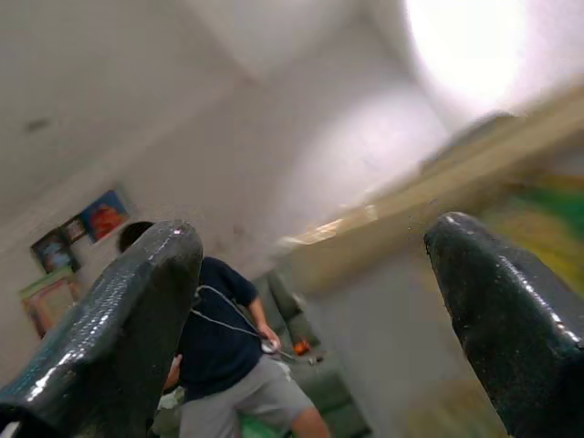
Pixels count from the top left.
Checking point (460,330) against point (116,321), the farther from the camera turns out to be point (460,330).
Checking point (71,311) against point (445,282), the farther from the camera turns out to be point (445,282).
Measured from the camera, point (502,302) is 6.9 centimeters away.
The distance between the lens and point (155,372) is 7.4 centimeters.
